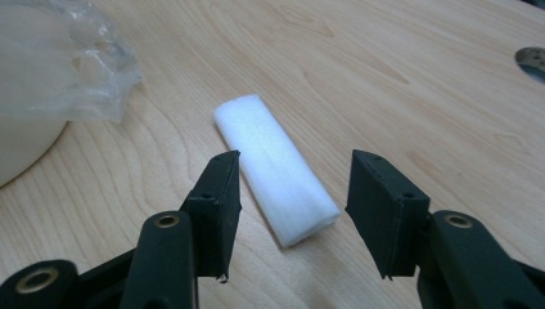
- true width of the white foam block at pixel (297,206): 3.1 centimeters.
